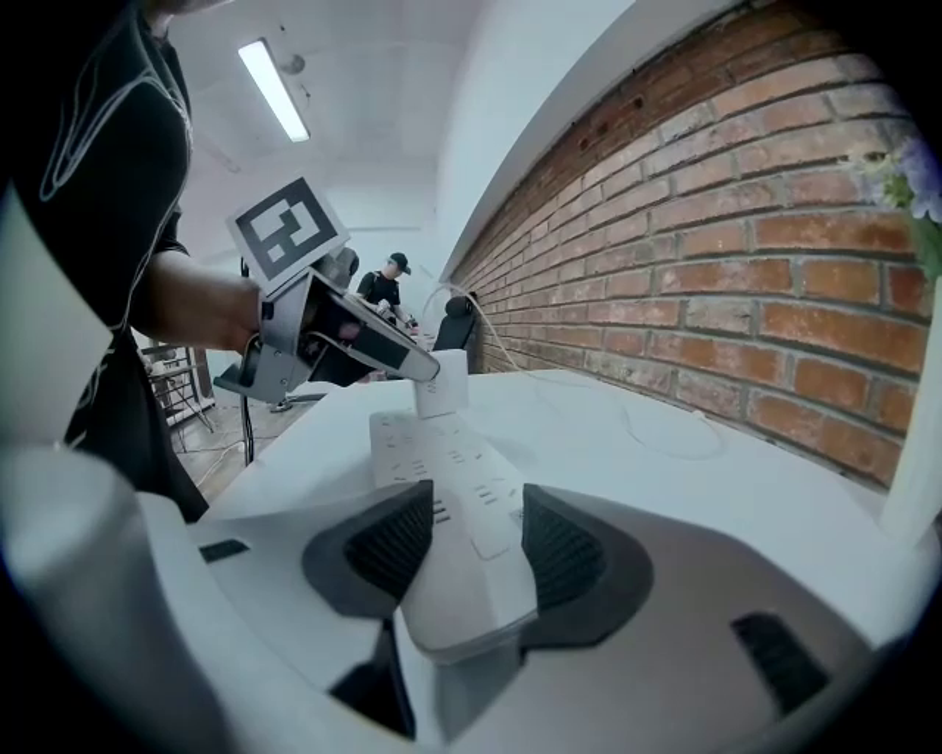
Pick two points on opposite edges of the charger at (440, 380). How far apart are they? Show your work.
Real span: about 6.5 cm
Opposite edges: (440, 351), (440, 414)
Apparent span = 414 - 351 = 63 px
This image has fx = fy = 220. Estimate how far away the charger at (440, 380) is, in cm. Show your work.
Depth = focal length * real span / apparent span = 220 * 6.5 / 63 = 22.7 cm
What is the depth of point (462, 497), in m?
0.127
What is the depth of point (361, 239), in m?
2.284
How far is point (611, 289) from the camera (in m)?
0.421
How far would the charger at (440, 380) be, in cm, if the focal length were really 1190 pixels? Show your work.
Depth = focal length * real span / apparent span = 1190 * 6.5 / 63 = 122.8 cm
